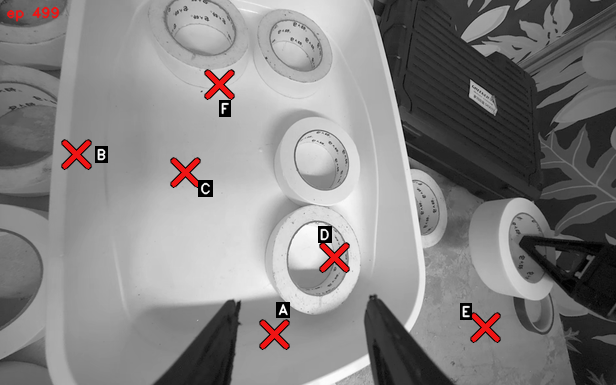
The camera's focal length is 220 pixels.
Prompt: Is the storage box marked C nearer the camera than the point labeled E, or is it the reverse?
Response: storage box marked C

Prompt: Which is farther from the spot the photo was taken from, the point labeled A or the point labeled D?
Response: point labeled D

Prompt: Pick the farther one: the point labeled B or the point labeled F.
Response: point labeled F

